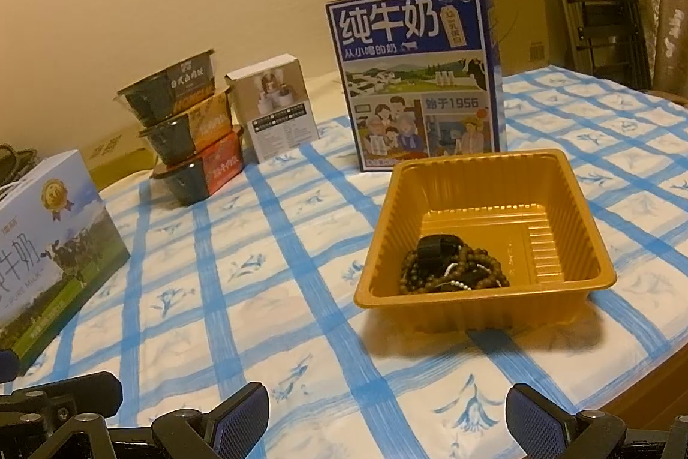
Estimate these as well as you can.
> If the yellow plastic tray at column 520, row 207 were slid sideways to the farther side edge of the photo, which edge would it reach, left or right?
Left.
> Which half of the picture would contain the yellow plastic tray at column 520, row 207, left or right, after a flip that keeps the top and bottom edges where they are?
Left.
